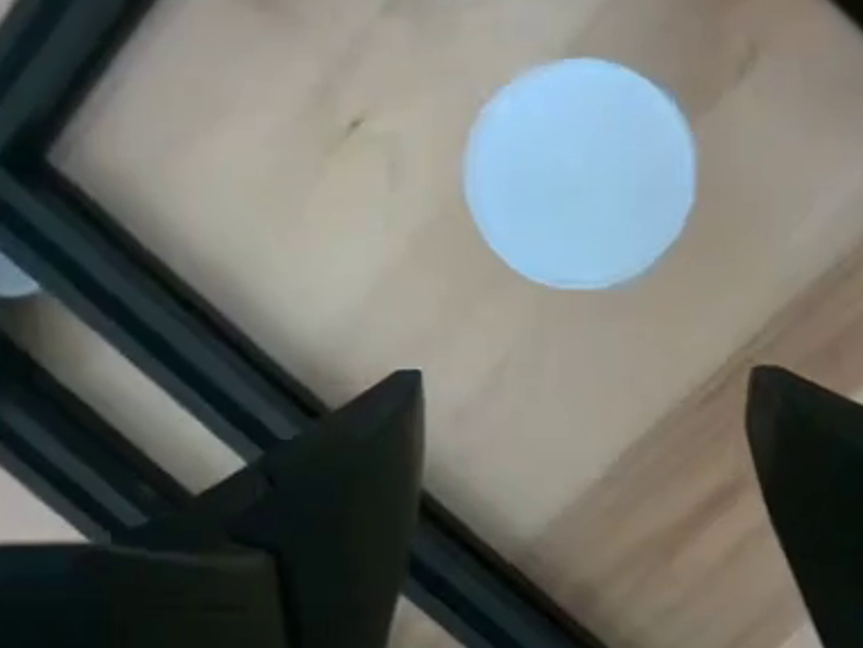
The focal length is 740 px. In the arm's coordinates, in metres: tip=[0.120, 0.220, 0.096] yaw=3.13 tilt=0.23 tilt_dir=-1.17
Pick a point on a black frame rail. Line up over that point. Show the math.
Black frame rail: at (125, 313)
Going straight down, the gripper lands at: (588, 293)
Offset right in the picture ≈ -0.130 m
Offset up in the picture ≈ -0.005 m
Picture right, in the arm's axes = (cos(yaw), sin(yaw)) = (cos(3.13), sin(3.13)) = (-1.000, 0.012)
Picture up, in the arm's axes = (-sin(yaw), cos(yaw)) = (-0.012, -1.000)
Move = offset right × picture right + offset up × picture up = -0.130 × (-1.000, 0.012) + (-0.005) × (-0.012, -1.000) = (0.130, 0.003) m
Goal = tip + move = (0.120, 0.220) + (0.130, 0.003) = (0.250, 0.223) m
Length of the move = √(0.130² + 0.003²) = 0.130 m
Lined up to begin with (within 0.02 m)? 0.130 ≥ 0.02, so no
